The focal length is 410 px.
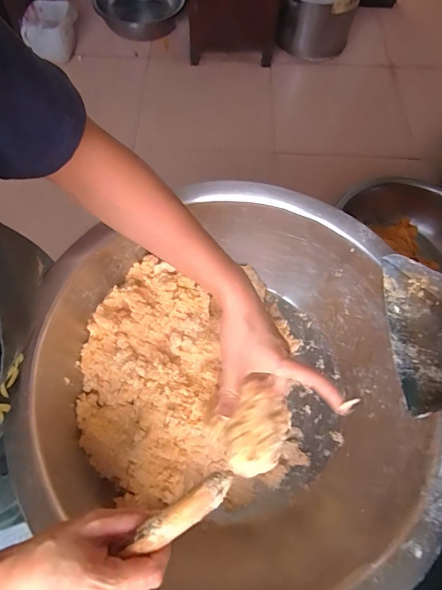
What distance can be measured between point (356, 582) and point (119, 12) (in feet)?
7.227

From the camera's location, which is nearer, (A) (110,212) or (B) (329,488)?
(A) (110,212)

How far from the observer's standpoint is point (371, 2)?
1.980 metres

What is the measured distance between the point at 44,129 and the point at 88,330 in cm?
29.1

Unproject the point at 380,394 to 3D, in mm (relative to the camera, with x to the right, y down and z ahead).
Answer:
(196, 121, 521)

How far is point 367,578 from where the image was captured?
0.372 m

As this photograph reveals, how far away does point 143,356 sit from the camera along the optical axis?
505 millimetres

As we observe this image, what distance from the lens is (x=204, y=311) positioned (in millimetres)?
533

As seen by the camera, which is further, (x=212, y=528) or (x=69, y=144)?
(x=212, y=528)

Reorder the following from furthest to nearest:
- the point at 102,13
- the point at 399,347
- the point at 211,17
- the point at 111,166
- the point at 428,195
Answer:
1. the point at 102,13
2. the point at 211,17
3. the point at 428,195
4. the point at 399,347
5. the point at 111,166

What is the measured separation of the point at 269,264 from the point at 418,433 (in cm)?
27.9

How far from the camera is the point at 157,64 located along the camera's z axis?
6.070 feet

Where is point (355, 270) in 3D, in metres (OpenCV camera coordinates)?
(0.172, -0.034, 0.527)

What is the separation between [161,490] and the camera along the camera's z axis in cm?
46.1

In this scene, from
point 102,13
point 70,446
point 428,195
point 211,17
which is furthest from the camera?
point 102,13

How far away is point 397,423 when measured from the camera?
48.4cm

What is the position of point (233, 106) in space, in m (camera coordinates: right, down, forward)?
(0.054, -0.852, 1.768)

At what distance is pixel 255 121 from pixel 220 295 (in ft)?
5.091

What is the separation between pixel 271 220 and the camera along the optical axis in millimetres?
545

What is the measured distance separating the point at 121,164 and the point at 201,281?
133 millimetres

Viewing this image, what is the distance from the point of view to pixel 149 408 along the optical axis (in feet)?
1.568

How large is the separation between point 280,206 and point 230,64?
157.8 cm

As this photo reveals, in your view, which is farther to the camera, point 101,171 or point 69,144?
point 101,171
